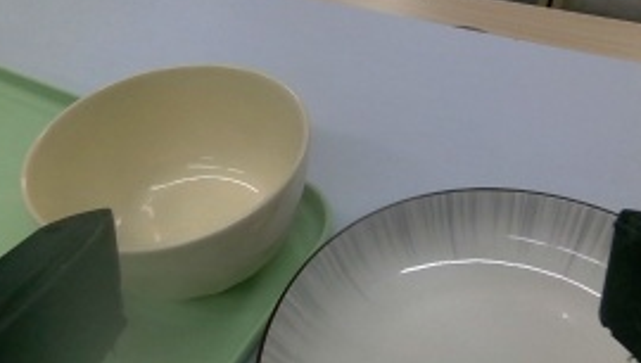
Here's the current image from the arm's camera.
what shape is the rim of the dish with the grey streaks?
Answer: Its rim is round.
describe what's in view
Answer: A cream bowl sits on a green tray next to a white dish with grey streaks and a dark rim, on a pale blue-grey surface, with dark gripper fingers at the left and right edges.
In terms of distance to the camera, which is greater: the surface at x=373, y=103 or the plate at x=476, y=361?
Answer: The surface at x=373, y=103
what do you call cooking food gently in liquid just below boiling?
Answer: simmering
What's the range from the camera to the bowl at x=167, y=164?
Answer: 10.9 inches
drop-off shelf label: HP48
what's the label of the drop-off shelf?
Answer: The drop-off shelf label is HP48.
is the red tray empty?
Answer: The tray is green rather than red, and it has a cream bowl on it.
